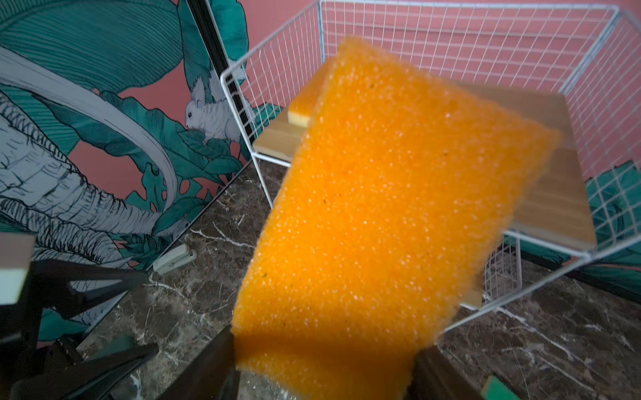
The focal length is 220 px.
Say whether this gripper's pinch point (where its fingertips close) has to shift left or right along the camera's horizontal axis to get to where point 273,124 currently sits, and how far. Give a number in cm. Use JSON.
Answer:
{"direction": "left", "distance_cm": 5.0}

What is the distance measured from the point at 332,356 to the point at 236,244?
0.637m

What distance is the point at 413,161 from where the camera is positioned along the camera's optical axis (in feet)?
0.221

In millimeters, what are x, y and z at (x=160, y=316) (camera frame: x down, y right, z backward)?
(258, -397, -566)

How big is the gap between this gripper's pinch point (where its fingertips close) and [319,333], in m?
0.021

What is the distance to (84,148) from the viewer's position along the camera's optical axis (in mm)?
477

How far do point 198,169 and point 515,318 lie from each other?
92.5 centimetres

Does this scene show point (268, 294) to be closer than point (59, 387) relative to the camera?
Yes

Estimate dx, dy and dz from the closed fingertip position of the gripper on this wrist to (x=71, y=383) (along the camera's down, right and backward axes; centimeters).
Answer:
(6.3, -16.9, -6.0)

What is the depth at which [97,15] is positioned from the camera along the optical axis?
1.414 feet

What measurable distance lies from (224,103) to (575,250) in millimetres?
837

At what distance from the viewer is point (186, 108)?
63.6 cm

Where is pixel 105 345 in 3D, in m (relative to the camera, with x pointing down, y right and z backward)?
(0.311, -0.511, -0.540)

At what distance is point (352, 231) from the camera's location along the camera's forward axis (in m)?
0.072

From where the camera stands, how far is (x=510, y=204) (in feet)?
0.214

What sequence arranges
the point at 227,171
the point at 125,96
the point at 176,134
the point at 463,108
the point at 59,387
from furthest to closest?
the point at 227,171, the point at 176,134, the point at 125,96, the point at 59,387, the point at 463,108

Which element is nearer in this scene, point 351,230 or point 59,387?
point 351,230

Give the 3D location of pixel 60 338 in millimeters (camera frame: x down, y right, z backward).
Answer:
(306, -642, -559)

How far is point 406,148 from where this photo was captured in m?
0.067

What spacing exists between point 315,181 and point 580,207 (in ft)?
0.723

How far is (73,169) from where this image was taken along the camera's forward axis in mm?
472

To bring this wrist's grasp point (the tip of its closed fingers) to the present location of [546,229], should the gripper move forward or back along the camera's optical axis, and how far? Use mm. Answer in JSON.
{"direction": "forward", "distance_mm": 67}

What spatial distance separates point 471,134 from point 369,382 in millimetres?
80

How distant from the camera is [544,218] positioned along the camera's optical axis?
16.6cm

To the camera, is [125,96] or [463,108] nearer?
[463,108]

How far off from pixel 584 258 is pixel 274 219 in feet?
0.712

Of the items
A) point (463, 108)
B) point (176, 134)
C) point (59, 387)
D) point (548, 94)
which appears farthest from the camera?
point (176, 134)
